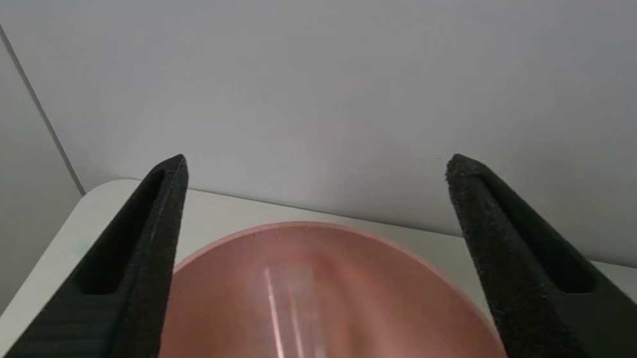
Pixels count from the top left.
Input: How far is pixel (374, 188) from where the picture was taken?
1) 16.3 cm
2) 26.8 cm
Output: 2)
Input: Can you tell how far pixel (185, 284) is from the camera?
1) 16.9 cm
2) 27.1 cm
Output: 1)
Input: Camera-to-pixel (517, 99) range?
1) 20.7 cm
2) 39.3 cm
3) 10.9 cm
Output: 1)
Input: Could you estimate how far pixel (502, 78) is from the camera?
1) 19.9 cm
2) 39.3 cm
Output: 1)
Input: Distance from camera to pixel (16, 65): does it exceed 11 cm?
1) Yes
2) No
Output: 1)
Input: Guess how far pixel (85, 15) is from the lens.
1) 27.2 cm
2) 19.0 cm
Output: 2)
Input: Please estimate how far pixel (85, 15) lies from pixel (185, 284).
1) 13.8 cm
2) 6.8 cm
Output: 1)
